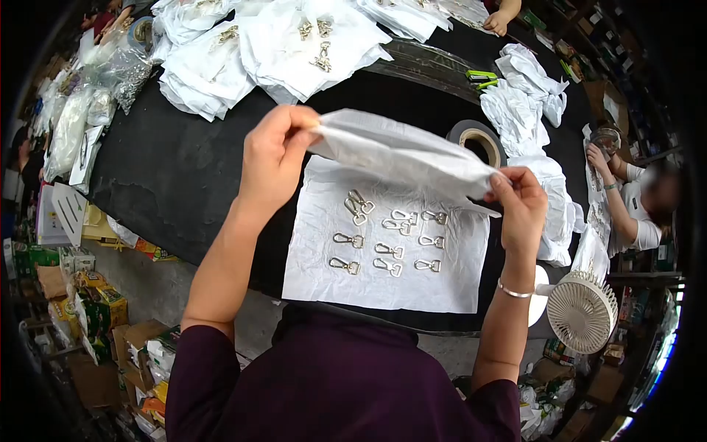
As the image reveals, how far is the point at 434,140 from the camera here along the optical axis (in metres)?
0.23

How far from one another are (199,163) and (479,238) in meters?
0.55

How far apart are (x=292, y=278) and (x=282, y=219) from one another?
0.09 meters

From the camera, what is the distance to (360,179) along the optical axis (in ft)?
1.20

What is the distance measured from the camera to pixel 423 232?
370 millimetres

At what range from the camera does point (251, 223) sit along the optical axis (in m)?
0.23

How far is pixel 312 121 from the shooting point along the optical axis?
0.23 metres

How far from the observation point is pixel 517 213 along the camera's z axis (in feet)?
0.69

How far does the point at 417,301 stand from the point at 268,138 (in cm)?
31.7

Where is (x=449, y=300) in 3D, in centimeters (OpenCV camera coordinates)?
(17.4, 13.9, 34.2)

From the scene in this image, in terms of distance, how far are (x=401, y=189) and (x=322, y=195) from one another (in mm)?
129

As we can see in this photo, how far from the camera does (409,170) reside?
28.0 cm

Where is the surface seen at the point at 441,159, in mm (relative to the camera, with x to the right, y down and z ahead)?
(108, -70, 238)

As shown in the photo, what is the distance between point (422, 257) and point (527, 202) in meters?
0.20

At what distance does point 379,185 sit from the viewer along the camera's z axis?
14.33 inches

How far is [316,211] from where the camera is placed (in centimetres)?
36.0

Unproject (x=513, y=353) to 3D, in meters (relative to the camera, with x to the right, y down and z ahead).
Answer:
(0.249, 0.199, 0.223)

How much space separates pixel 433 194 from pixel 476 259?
14.2cm
